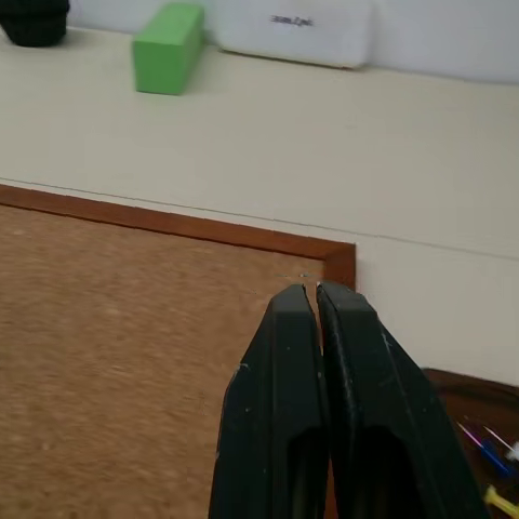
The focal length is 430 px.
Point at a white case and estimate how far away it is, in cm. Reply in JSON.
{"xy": [313, 31], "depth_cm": 52.7}
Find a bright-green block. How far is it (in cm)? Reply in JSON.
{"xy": [167, 49], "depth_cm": 40.9}
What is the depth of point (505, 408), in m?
0.17
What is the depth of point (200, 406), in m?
0.16
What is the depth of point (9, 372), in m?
0.17
